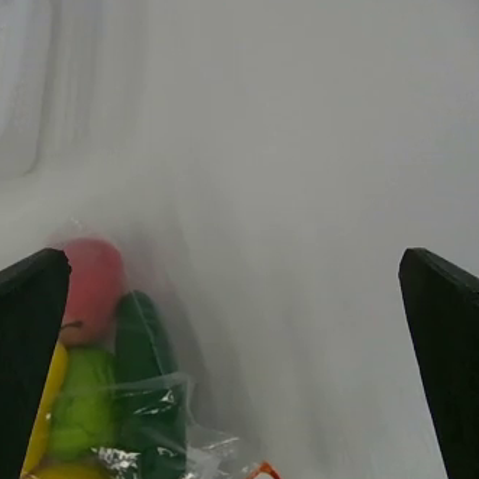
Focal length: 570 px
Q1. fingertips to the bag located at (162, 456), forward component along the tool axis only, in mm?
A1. The bag located at (162, 456): 10 millimeters.

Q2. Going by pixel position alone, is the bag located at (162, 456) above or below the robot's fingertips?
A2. In the picture, the bag located at (162, 456) is below the robot's fingertips.

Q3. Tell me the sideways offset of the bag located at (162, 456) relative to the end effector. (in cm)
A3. 4.6 centimeters left, approximately.

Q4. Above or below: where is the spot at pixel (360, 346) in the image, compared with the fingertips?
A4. The spot at pixel (360, 346) appears below the fingertips in the image.

